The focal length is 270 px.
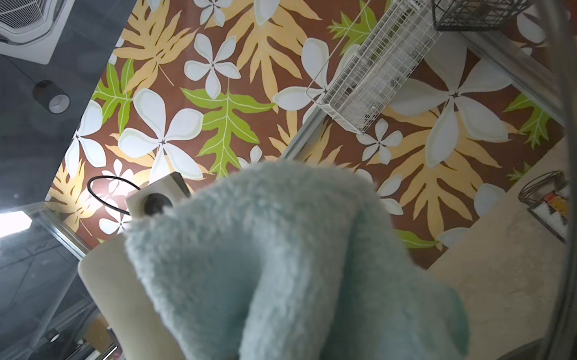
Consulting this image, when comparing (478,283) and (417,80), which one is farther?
(417,80)

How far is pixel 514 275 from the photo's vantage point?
1.493ft

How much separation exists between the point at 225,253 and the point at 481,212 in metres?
0.764

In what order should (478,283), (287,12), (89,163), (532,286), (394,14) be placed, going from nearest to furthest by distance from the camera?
1. (532,286)
2. (478,283)
3. (394,14)
4. (287,12)
5. (89,163)

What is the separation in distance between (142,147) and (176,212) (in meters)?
0.797

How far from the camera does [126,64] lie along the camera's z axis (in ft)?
2.408

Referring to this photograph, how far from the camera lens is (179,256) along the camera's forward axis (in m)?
0.061

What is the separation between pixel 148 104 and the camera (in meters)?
0.737

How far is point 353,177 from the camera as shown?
0.069 m

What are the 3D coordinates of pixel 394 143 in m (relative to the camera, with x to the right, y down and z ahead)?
(0.246, -0.078, 0.678)

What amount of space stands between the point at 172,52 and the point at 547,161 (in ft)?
2.811

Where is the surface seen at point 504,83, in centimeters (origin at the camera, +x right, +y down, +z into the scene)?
(45.4, -18.8, 63.9)

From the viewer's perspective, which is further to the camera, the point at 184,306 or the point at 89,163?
the point at 89,163

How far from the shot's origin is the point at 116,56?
0.735 metres

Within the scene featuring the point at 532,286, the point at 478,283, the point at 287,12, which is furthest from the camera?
the point at 287,12

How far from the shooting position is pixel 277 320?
0.060 meters

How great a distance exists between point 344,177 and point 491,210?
2.203 feet

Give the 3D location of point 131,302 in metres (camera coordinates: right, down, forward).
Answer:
(-0.068, 0.049, 0.109)

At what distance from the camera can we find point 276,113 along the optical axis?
70.0 cm

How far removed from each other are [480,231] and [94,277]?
0.675m

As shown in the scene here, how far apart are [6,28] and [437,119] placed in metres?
2.331

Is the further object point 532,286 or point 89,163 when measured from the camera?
point 89,163

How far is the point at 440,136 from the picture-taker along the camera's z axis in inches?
26.17
